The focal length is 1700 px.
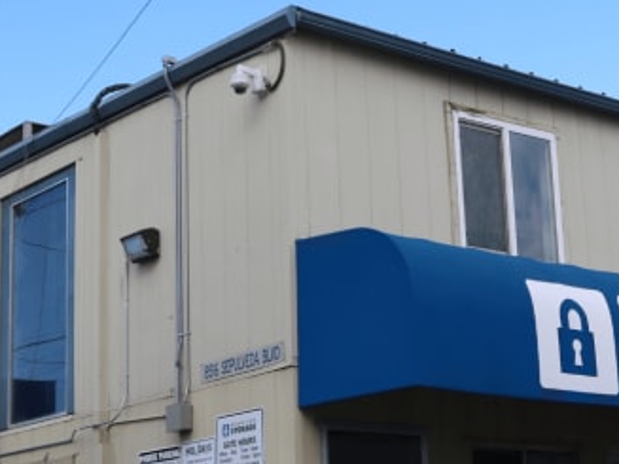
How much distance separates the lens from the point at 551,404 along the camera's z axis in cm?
1333

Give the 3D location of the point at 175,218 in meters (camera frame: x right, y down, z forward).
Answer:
(-1.03, -0.10, 13.02)

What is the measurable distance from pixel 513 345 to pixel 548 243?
8.04ft

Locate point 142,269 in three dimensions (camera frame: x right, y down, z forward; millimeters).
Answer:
(-1312, 298, 13349)

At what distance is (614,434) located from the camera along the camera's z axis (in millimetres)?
13818

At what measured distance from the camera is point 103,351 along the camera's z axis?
1367 centimetres

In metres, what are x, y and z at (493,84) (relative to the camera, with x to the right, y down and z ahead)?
(1.46, -1.18, 13.50)

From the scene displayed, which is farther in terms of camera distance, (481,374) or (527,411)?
(527,411)

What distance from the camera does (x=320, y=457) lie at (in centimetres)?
1159

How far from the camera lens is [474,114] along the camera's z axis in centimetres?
1325

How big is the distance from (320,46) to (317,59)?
110mm

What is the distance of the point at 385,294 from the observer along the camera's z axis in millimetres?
10877

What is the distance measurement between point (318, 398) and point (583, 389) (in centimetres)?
184

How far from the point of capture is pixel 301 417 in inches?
453

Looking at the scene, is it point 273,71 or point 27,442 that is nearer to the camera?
point 273,71

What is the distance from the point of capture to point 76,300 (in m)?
14.2

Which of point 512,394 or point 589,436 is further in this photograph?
point 589,436

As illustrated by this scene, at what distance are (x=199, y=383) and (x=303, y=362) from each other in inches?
48.2

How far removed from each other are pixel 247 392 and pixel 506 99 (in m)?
3.40

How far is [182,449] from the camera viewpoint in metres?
12.5

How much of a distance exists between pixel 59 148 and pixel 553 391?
215 inches
